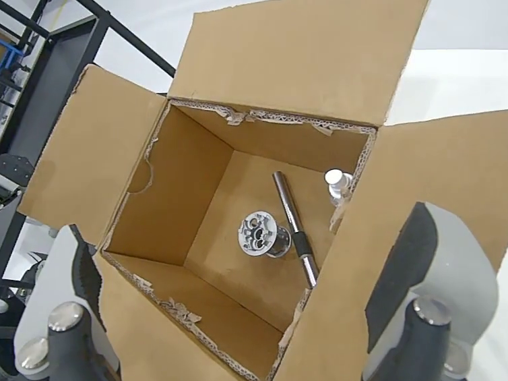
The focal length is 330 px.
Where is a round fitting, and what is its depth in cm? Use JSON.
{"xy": [259, 233], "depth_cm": 41.9}
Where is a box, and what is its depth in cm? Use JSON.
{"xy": [289, 85], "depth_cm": 31.9}
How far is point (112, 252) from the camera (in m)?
0.44
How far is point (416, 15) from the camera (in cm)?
25.5
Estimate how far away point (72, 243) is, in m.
0.10
